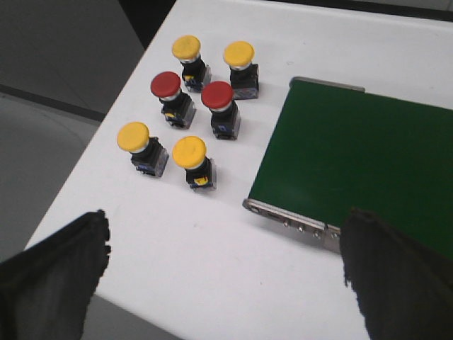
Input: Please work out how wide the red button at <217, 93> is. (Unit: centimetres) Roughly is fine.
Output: 4 centimetres or so.
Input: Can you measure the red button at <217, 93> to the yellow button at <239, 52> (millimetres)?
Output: Best guess: 64 millimetres.
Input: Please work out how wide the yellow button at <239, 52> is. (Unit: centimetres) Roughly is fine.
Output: It measures about 4 centimetres.
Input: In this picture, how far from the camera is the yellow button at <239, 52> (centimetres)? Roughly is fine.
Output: 42 centimetres.
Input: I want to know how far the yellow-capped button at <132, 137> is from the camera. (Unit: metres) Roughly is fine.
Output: 0.39 metres.
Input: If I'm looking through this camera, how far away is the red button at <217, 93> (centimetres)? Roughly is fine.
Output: 40 centimetres.
